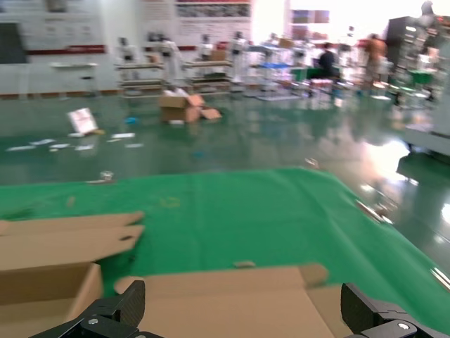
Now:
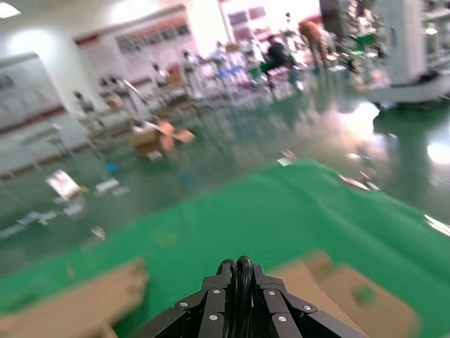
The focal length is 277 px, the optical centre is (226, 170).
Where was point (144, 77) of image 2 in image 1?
[190, 45]
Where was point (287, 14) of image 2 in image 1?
[351, 28]
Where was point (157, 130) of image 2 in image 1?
[186, 99]
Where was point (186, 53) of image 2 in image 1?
[239, 35]
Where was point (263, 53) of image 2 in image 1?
[313, 59]
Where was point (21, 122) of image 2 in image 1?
[62, 49]
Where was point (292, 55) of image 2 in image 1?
[340, 70]
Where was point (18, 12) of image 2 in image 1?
out of view
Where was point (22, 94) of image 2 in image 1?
[71, 22]
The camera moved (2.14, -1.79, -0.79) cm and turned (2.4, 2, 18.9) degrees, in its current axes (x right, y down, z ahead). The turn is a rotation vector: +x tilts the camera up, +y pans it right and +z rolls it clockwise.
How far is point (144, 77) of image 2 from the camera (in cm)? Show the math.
Match in image 1: (190, 45)
Lens distortion: small
With the camera's turn undone = (190, 45) rotated by (-2.4, -2, -18.9) degrees = (145, 77)
Shift in x = 145 - 144 = 1 px, too small to triangulate
Depth ~ 613.4 cm
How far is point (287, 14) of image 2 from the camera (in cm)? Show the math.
Match in image 1: (351, 28)
Lens distortion: small
With the camera's turn undone = (351, 28) rotated by (-2.4, -2, -18.9) degrees = (288, 14)
Shift in x = 288 - 287 = 1 px, too small to triangulate
Depth ~ 577.1 cm
